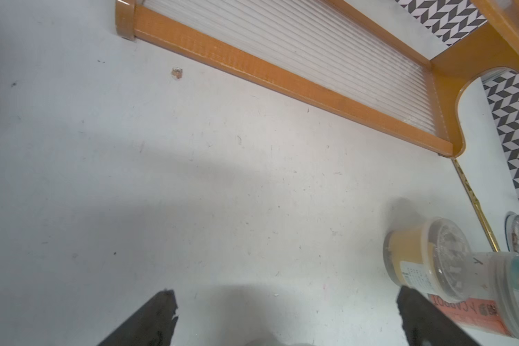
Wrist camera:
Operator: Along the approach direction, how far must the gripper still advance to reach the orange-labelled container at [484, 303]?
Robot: 94 millimetres in the pointing direction.
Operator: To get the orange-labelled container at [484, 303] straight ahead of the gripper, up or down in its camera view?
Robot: Down, as the camera sees it.
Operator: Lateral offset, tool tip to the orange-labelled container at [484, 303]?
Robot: Roughly 229 millimetres to the right.
